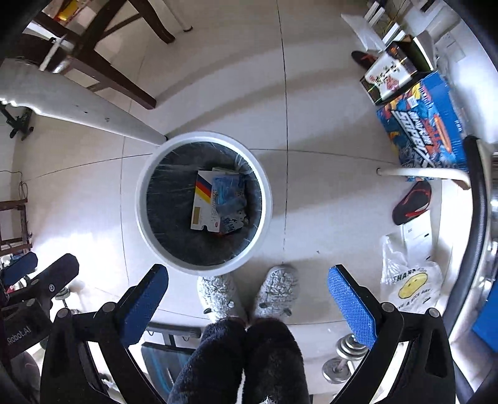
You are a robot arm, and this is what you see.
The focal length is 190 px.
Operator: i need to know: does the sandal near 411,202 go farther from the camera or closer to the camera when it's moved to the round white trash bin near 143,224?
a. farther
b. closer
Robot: b
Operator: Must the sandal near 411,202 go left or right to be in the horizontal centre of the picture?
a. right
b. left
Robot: b
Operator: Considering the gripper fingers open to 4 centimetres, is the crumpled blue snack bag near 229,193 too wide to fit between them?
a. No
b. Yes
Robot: b
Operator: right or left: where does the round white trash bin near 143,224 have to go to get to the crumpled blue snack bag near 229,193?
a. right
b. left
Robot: a
